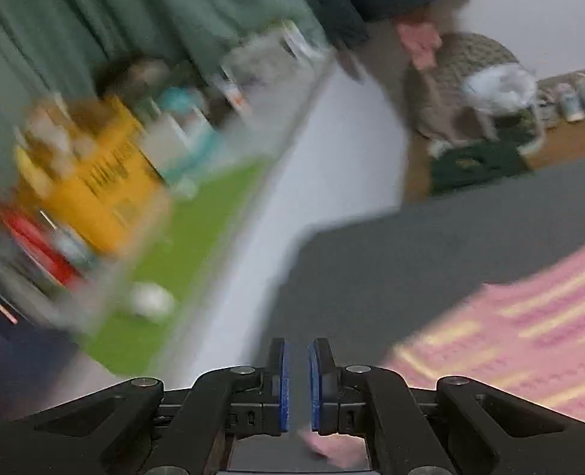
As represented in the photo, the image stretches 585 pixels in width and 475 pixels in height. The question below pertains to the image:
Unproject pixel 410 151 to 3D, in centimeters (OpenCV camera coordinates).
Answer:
(47.3, -34.7, 176.9)

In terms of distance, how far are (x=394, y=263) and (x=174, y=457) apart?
703 mm

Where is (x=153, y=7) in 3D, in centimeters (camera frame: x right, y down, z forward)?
(-45.6, -75.4, 130.6)

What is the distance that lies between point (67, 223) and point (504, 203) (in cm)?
92.0

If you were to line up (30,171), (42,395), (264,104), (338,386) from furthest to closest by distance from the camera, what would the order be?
(264,104)
(30,171)
(42,395)
(338,386)

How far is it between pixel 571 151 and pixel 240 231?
122.9 centimetres

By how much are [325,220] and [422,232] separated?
1.306 feet

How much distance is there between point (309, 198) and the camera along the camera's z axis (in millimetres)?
1090

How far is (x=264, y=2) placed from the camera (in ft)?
3.929

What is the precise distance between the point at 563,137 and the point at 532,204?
3.425ft

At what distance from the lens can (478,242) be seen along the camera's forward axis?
666 millimetres

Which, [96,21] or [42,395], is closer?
[42,395]

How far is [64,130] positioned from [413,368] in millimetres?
894

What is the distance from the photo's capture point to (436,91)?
1.561 m

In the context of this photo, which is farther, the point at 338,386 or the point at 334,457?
the point at 334,457

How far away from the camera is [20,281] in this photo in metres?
0.978

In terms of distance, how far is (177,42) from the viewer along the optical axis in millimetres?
1371

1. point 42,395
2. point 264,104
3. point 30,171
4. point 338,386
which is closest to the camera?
point 338,386

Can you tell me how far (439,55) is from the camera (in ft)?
5.242

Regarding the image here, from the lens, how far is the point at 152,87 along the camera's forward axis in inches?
48.88

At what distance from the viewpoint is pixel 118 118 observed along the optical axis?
3.589 feet

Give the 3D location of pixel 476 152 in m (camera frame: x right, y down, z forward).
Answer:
(0.546, -0.254, 1.260)

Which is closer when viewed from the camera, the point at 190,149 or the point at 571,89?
the point at 190,149
